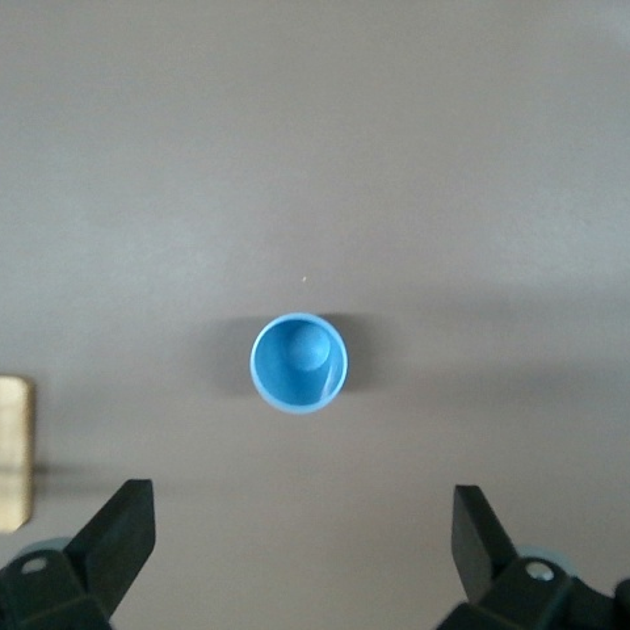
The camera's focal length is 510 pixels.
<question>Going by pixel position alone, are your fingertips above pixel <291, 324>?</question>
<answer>No.</answer>
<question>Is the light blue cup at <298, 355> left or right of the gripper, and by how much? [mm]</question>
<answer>Best guess: 28 millimetres left.</answer>
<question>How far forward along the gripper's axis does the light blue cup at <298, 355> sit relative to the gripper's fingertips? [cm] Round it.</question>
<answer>Something like 35 centimetres.</answer>
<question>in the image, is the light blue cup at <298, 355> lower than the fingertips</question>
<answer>No.</answer>
